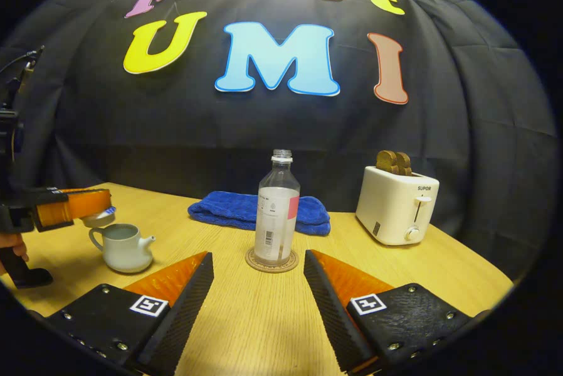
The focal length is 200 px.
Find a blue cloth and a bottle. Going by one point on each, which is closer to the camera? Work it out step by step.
Blue cloth: pixel (227, 208), depth: about 43.0 cm
Bottle: pixel (279, 188), depth: about 24.9 cm
Depths: 24.9 < 43.0
Answer: bottle
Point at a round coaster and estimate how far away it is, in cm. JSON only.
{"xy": [274, 269], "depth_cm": 25.8}
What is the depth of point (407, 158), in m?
0.338
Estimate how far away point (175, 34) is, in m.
0.483
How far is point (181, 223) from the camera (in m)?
0.399
